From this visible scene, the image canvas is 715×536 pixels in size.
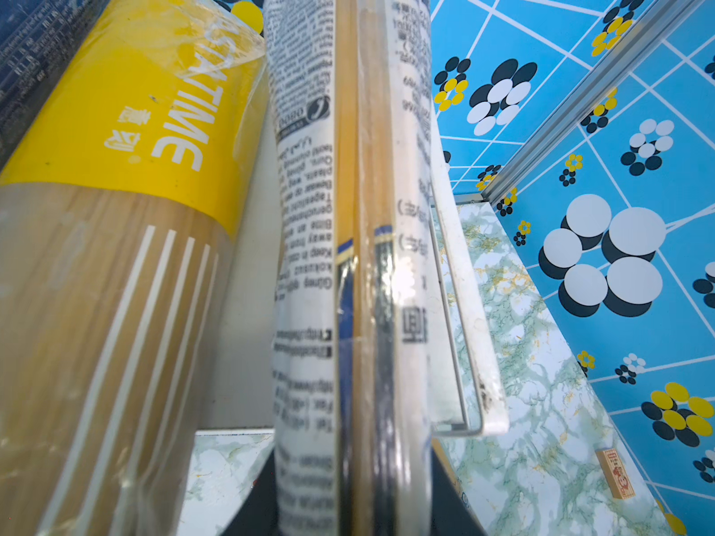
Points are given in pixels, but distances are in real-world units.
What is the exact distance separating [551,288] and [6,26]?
80.7 cm

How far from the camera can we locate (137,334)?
81 mm

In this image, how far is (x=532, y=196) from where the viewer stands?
2.211 feet

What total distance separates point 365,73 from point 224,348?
101 mm

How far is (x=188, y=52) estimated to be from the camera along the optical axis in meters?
0.134

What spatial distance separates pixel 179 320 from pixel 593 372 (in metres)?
0.768

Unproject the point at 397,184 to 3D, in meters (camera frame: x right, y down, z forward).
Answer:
(0.010, -0.019, 0.071)

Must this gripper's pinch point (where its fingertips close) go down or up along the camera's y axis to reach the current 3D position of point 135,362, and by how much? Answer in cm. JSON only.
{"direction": "up", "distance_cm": 2.2}

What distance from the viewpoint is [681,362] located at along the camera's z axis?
19.69 inches

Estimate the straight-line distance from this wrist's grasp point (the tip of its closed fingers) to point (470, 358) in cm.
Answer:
5.3

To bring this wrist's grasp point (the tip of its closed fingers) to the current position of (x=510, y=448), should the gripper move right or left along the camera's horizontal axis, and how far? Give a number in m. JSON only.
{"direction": "right", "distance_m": 0.237}

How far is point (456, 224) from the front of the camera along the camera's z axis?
0.478ft

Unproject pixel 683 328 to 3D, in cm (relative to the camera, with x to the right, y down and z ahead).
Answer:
(51.4, 9.0, 48.9)

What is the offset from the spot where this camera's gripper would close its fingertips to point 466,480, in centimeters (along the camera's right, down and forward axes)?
(15.6, 23.4, 34.8)

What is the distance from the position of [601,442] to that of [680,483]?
139mm

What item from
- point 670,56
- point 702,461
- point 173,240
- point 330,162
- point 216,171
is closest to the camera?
point 330,162

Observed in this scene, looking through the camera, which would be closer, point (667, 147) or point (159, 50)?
point (159, 50)

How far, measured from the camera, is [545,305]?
2.052ft

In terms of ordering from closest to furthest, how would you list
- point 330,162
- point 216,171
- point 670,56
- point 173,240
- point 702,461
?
1. point 330,162
2. point 173,240
3. point 216,171
4. point 670,56
5. point 702,461

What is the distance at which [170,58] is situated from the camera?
5.02 inches

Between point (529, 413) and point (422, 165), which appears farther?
point (529, 413)

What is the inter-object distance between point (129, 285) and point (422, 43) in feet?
0.358

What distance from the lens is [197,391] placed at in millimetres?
99

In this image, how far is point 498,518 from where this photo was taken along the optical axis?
0.438 m

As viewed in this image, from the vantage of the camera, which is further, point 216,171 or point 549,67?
point 549,67

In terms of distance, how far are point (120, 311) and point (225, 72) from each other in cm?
11.9

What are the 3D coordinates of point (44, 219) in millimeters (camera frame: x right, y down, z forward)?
(-90, -13, 84)
